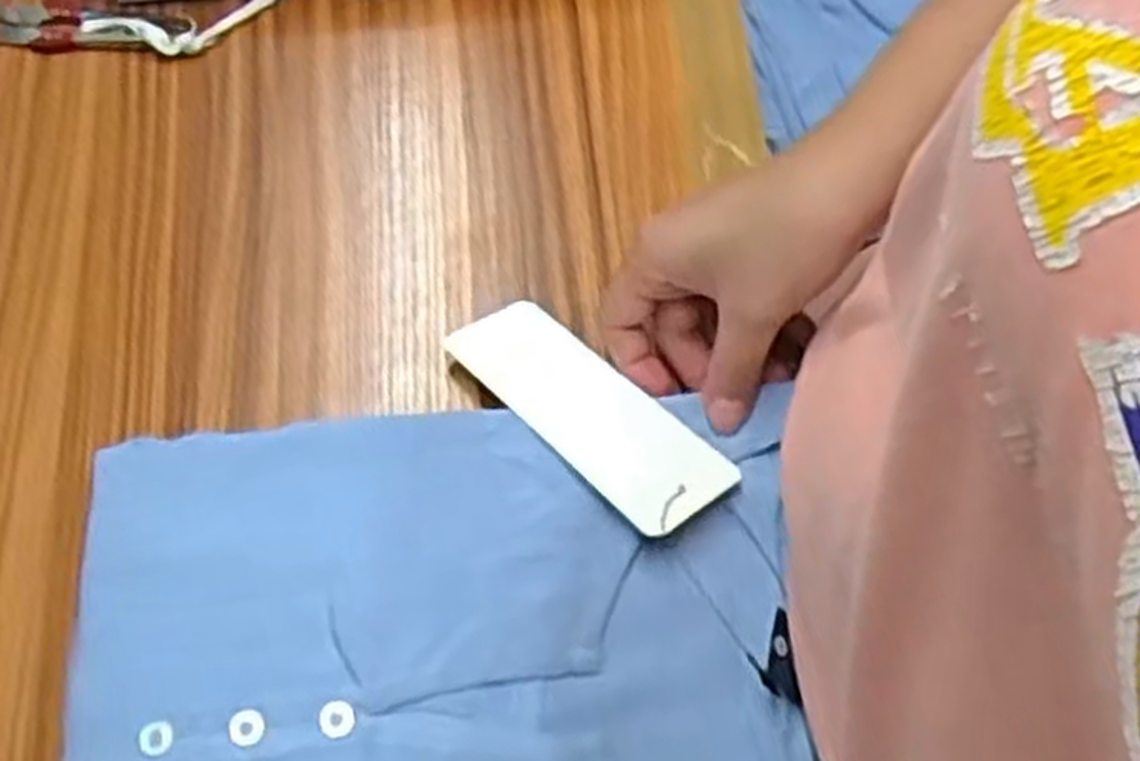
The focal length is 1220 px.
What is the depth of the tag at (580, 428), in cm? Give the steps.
Edges: (486, 316), (702, 513)
True size ≈ 11.0 cm
Size in the image = sqrt((702 - 486)^2 + (513 - 316)^2) = 292 px
Distance from the camera = focal length * true size / size in the image = 1220 * 11.0 / 292 = 46.0 cm
